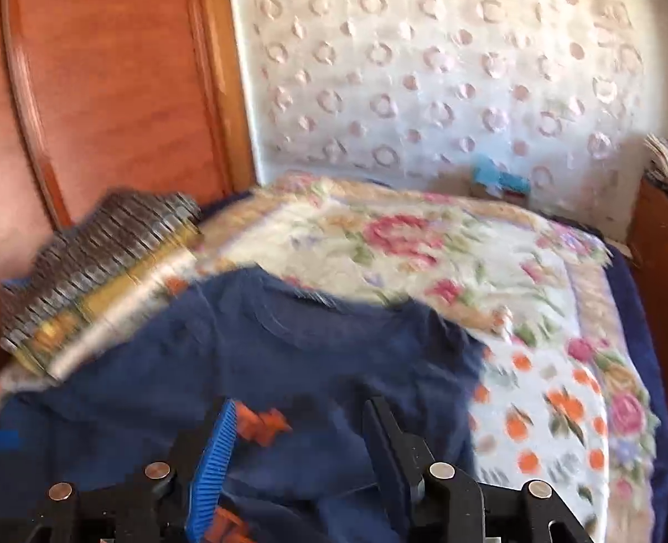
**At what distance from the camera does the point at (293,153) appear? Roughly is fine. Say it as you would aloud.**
two hundred twenty-five centimetres

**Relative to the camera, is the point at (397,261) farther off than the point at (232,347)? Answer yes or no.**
yes

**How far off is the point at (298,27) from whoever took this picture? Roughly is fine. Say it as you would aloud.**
one hundred seventy-five centimetres

